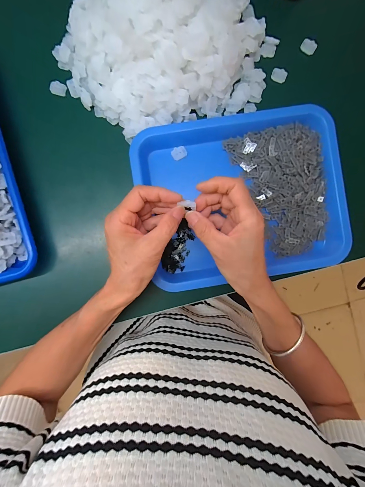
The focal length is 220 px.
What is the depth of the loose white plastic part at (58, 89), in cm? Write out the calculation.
Edge pixels: (49, 86), (66, 90)
True span ≈ 2.6 cm
Span in pixels = √((66 - 49)² + (90 - 86)²) = 17 px
Depth = focal length · true span / span in pixels = 220 · 2.6 / 17 = 33.6 cm
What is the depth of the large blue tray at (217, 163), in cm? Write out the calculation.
Edge pixels: (133, 184), (339, 152)
True span ≈ 30.2 cm
Span in pixels = √((339 - 133)² + (184 - 152)²) = 208 px
Depth = focal length · true span / span in pixels = 220 · 30.2 / 208 = 31.9 cm
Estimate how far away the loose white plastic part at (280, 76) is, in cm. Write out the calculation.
Edge pixels: (283, 68), (277, 83)
True span ≈ 2.4 cm
Span in pixels = √((283 - 277)² + (83 - 68)²) = 16 px
Depth = focal length · true span / span in pixels = 220 · 2.4 / 16 = 33.0 cm
